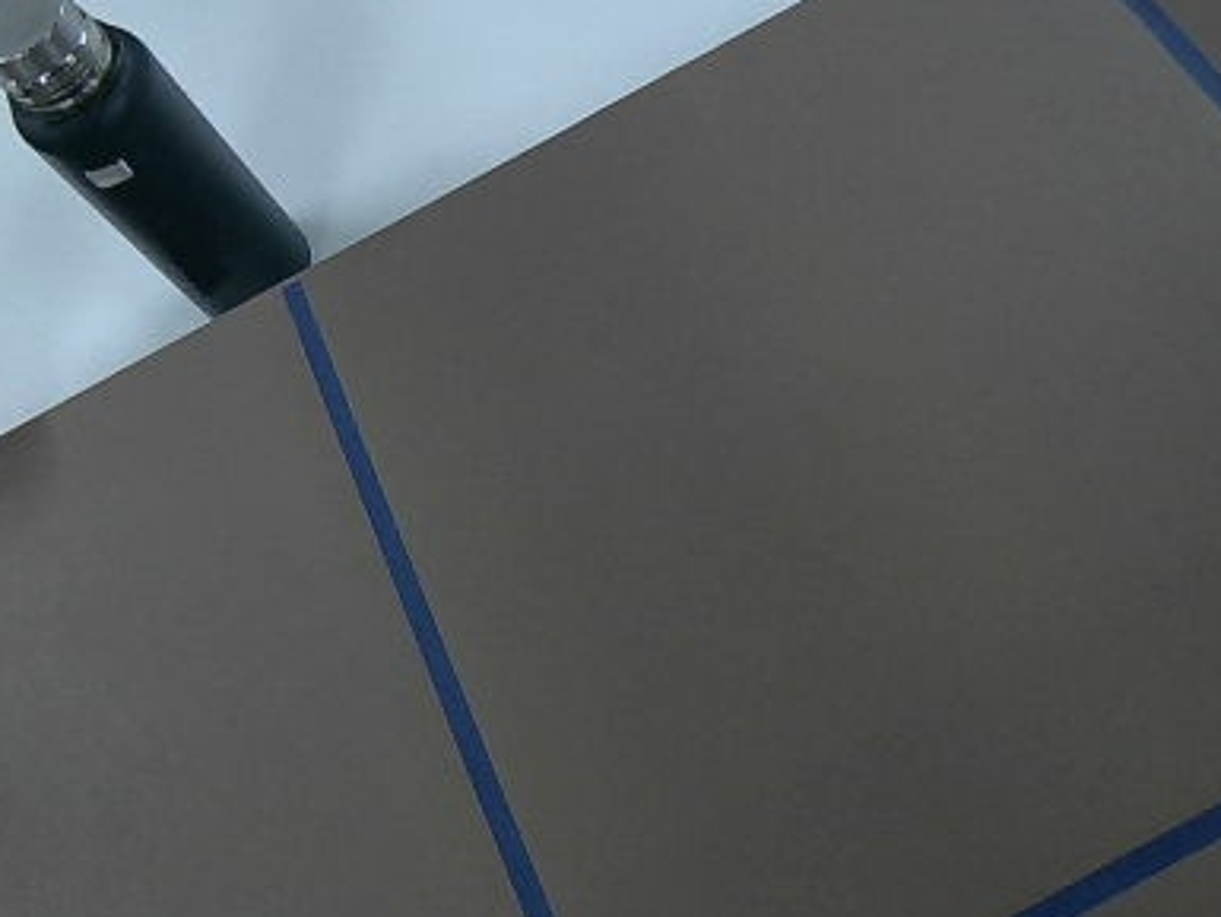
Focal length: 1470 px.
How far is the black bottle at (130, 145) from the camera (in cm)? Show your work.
Physical size ~ 6.5 cm
Endpoints: (83, 193), (182, 94)
Apparent size = sqrt((182 - 83)**2 + (193 - 94)**2) = 140 px
Distance = focal length * physical size / apparent size = 1470 * 6.5 / 140 = 68.2 cm
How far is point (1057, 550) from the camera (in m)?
0.56
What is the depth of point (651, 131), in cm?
68.8
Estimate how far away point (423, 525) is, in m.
0.63
